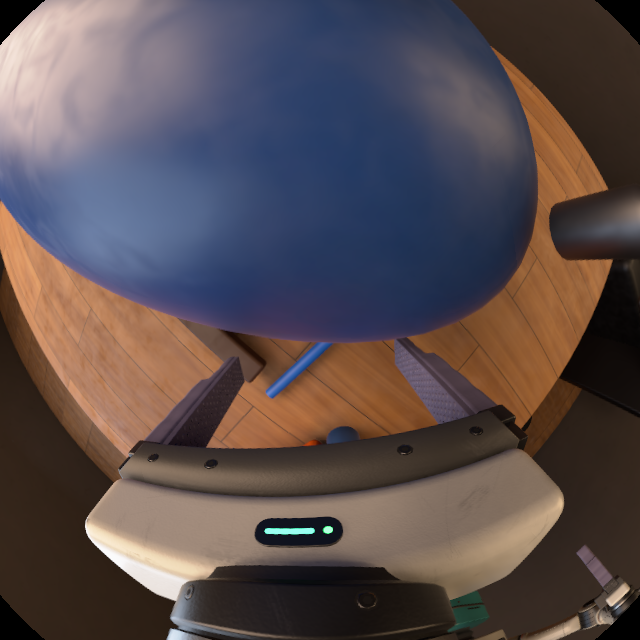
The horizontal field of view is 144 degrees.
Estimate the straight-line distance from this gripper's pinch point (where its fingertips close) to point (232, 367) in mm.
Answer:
68

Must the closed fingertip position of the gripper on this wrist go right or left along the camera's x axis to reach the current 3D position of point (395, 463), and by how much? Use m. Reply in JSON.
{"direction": "right", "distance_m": 0.023}

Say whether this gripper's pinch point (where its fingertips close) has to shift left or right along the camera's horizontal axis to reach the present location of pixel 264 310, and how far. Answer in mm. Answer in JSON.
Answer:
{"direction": "left", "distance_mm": 21}

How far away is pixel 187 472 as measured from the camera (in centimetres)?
6.0

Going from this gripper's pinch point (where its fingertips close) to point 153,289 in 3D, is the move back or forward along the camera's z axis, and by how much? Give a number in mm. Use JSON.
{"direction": "back", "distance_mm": 105}

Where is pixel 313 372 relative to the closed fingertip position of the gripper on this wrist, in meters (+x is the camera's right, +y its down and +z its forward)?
(-0.007, 0.040, 0.146)

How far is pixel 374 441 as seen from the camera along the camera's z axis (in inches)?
2.76

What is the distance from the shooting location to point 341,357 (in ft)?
1.14

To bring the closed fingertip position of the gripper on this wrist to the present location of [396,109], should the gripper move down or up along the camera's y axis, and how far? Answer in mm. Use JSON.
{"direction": "up", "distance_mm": 90}

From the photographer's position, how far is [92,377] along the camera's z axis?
35.9 cm

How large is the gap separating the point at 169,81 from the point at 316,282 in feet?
0.27

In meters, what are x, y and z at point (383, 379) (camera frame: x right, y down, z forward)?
(0.092, 0.086, 0.353)

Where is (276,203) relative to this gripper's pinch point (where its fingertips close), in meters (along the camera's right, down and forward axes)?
(-0.010, -0.066, -0.141)

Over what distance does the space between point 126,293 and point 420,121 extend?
15.9cm

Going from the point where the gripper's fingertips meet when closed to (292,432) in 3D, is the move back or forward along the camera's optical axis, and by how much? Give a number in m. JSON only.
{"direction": "forward", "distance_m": 0.161}

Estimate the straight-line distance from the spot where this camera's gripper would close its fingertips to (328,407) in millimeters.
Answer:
181

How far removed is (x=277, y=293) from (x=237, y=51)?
3.21 inches

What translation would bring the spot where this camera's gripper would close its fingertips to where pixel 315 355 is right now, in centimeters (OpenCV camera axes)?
(-0.4, 1.3, 12.6)

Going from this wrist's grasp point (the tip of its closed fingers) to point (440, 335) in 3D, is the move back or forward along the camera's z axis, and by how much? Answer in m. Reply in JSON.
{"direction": "forward", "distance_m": 0.138}

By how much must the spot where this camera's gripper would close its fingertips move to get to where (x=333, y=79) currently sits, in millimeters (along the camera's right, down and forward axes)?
(6, -94, -162)
